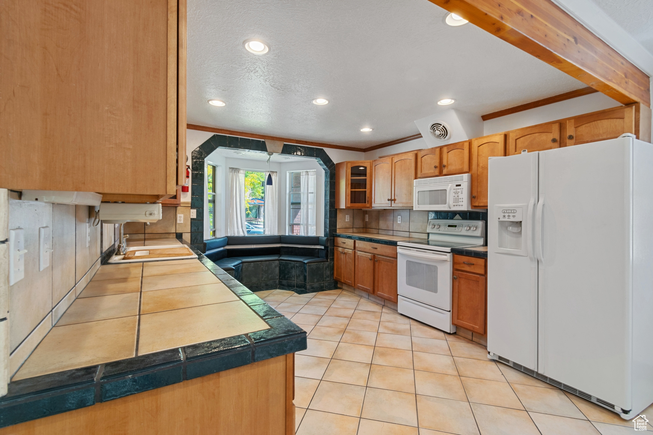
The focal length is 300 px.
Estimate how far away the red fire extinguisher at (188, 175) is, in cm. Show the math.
Edges: (187, 165), (185, 192)
True span ≈ 32.2 cm
Span in pixels = √((187 - 185)² + (192 - 165)²) = 27 px
Depth = focal length · true span / span in pixels = 300 · 32.2 / 27 = 357.8 cm
